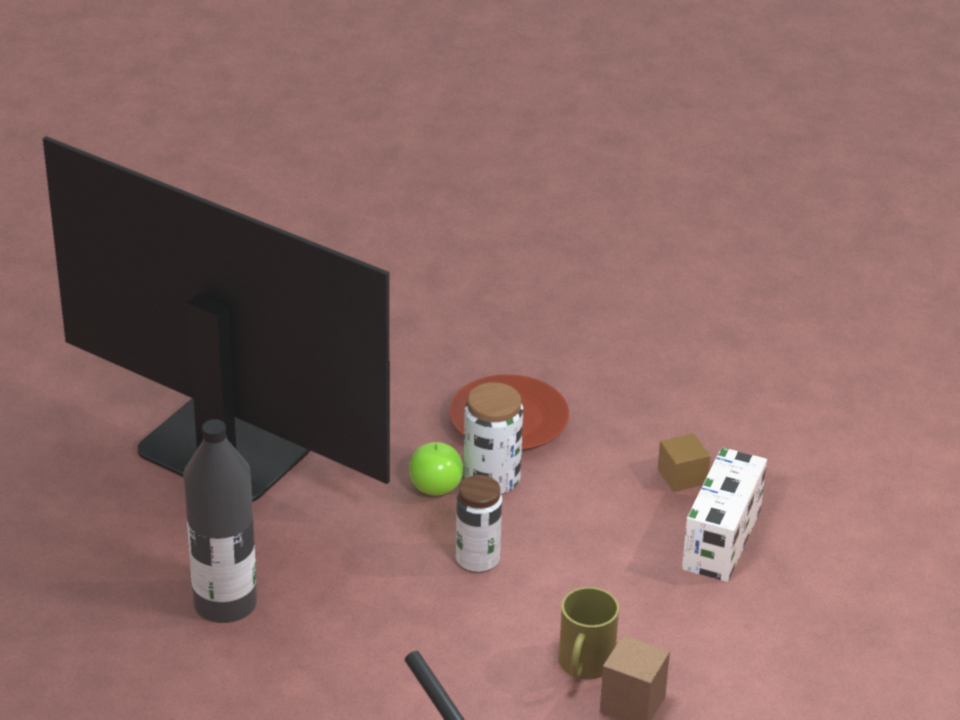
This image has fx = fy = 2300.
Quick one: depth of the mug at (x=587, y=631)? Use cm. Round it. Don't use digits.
three hundred two centimetres

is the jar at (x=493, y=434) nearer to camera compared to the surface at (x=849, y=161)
yes

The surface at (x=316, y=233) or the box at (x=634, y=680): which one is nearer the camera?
the box at (x=634, y=680)

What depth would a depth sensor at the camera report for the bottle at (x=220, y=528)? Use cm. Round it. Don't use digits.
three hundred four centimetres

